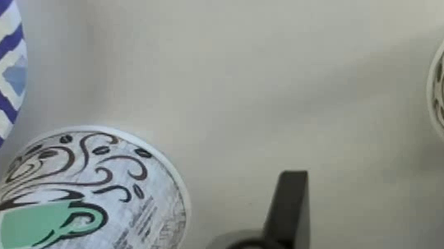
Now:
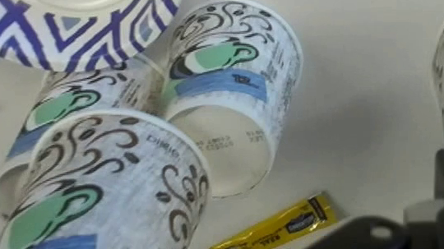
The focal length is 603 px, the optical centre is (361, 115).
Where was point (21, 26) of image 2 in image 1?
out of view
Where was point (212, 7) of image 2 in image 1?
[68, 137]
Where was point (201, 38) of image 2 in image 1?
[28, 187]
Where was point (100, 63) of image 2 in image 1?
out of view
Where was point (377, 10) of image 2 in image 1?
[300, 167]
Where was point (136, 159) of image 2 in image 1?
out of view
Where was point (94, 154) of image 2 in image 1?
out of view
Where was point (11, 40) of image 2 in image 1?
out of view
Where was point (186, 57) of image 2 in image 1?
out of view
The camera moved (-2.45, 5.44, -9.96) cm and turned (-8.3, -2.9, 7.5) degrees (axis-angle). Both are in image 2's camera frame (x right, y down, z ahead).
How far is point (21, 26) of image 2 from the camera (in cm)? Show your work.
Same point in image 1: out of view, so can't triangulate
Depth ≈ 36.0 cm
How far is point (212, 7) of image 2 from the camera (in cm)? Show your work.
Same point in image 1: (68, 137)
Lens distortion: small
Without the rotation = (68, 137) rotated by (8.3, 2.9, -7.5) degrees = (104, 86)
Parallax in x = 104 − 212 = -108 px
Pixels from centre = 104 − 361 = -257 px
Depth = (focal length × move right − pixels from centre × move ahead) / parallax = (603 × (-2.45) − (-257) × (-9.96)) / (-108) = (-1477.35 − 2559.72) / (-108) = -4037.07 / (-108) = 37.4 cm
